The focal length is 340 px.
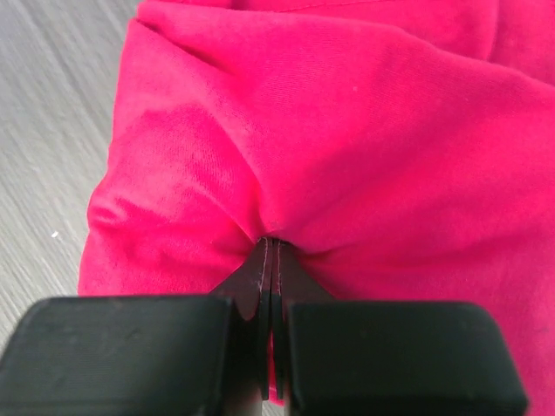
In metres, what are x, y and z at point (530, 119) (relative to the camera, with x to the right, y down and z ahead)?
(0.092, -0.032, 0.122)

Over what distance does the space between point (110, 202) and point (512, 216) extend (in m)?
0.156

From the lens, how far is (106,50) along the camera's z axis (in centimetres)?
15.8

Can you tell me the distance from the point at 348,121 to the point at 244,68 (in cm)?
4.3

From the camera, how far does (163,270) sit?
0.431 feet

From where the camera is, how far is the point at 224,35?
126 millimetres

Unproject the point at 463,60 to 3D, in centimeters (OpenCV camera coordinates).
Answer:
(6.5, -5.2, 11.8)

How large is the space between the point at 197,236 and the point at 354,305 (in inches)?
4.11

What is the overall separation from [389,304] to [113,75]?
16.9 cm

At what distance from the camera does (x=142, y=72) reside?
0.449 ft

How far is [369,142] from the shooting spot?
0.120 metres

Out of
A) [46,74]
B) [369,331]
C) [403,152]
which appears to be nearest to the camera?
[369,331]

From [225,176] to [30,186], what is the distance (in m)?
0.118

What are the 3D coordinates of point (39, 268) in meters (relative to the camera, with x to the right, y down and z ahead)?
(-0.128, 0.032, 0.183)

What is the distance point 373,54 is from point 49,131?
0.156 metres

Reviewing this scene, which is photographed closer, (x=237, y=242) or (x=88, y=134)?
(x=237, y=242)

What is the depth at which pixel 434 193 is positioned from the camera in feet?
0.410

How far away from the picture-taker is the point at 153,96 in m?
0.135

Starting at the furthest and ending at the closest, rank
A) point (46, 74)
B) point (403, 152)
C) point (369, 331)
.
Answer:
point (46, 74), point (403, 152), point (369, 331)

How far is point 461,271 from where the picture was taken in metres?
0.130

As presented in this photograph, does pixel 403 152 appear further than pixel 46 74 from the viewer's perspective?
No

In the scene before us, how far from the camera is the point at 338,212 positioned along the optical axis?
0.127m

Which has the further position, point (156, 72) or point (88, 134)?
point (88, 134)
